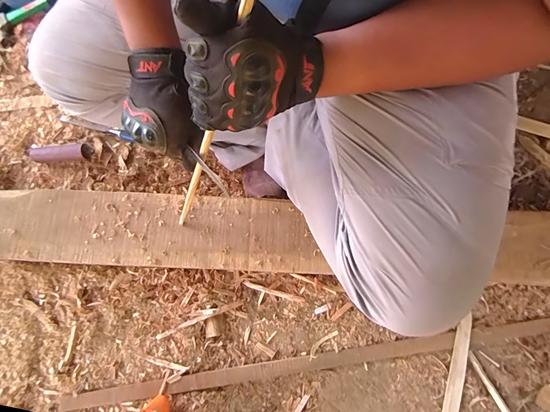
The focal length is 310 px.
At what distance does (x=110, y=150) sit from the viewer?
57.6 centimetres

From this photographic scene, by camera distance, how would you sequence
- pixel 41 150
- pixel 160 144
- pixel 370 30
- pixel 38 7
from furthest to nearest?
pixel 38 7, pixel 41 150, pixel 160 144, pixel 370 30

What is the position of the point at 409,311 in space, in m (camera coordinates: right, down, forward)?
(0.142, 0.112, 0.333)

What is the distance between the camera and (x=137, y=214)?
0.516 meters

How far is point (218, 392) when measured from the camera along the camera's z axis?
20.37 inches

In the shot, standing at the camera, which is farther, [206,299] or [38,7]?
[38,7]

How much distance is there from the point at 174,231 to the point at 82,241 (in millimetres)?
149

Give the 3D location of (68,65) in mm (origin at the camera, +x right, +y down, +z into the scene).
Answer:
(-291, -197, 432)

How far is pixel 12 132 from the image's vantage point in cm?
59.2

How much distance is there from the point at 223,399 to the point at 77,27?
1.981 feet

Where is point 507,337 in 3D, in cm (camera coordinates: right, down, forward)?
(38.8, 21.9, 52.8)

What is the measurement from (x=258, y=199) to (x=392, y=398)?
392mm

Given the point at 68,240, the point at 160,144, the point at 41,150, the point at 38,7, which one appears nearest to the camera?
the point at 160,144

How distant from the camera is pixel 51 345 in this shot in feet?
1.759

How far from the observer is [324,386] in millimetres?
521

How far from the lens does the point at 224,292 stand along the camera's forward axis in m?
0.554

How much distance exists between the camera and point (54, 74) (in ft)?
1.466

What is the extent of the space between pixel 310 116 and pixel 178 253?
0.974ft

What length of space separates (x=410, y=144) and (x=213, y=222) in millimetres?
320

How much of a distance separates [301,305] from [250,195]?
0.212m

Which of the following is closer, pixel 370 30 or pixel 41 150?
pixel 370 30

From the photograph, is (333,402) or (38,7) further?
(38,7)

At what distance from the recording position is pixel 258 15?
25.0 cm
